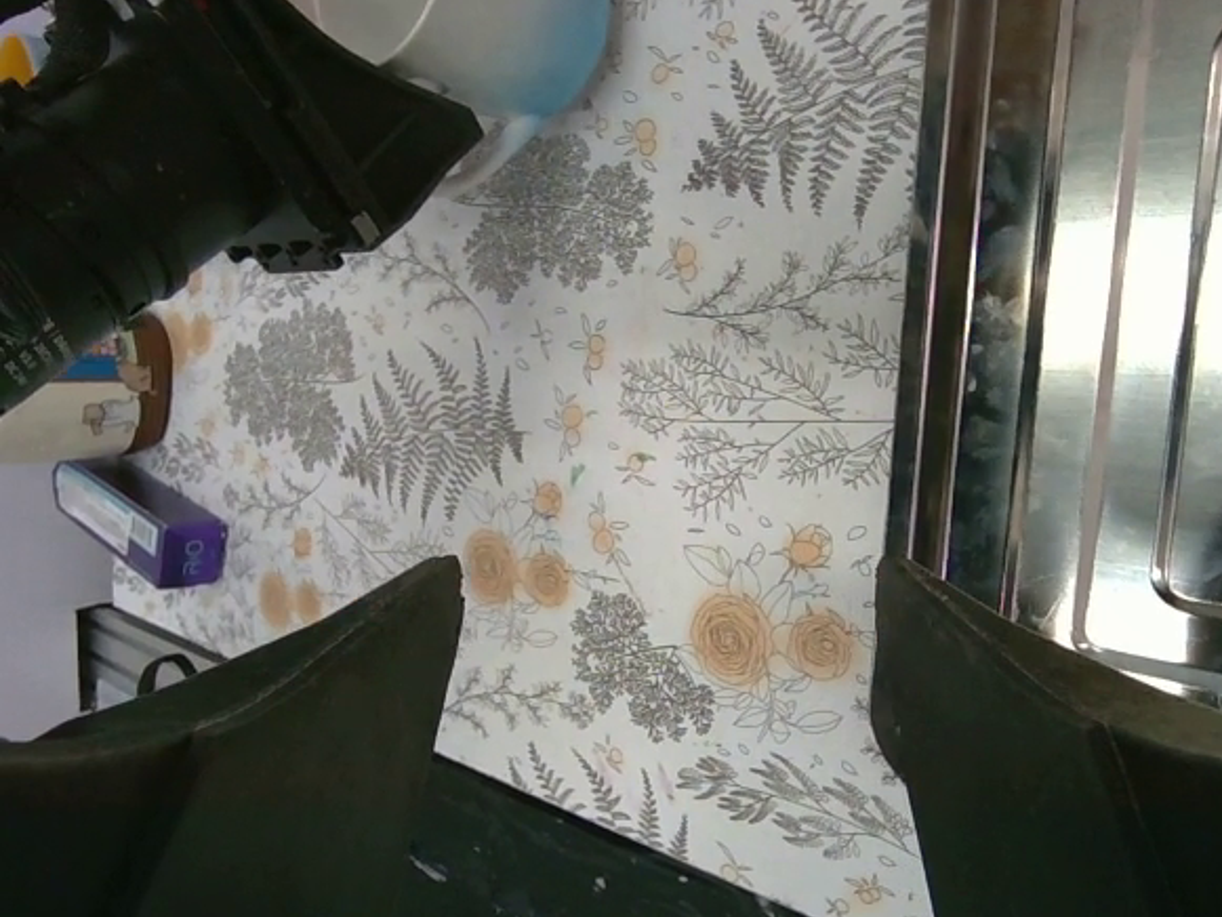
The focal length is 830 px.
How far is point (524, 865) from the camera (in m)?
0.431
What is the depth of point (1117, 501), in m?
0.263
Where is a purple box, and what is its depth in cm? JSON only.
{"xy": [171, 541], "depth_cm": 55.9}
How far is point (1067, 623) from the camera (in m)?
0.273
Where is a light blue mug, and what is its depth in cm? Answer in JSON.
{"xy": [501, 32], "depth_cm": 31.0}
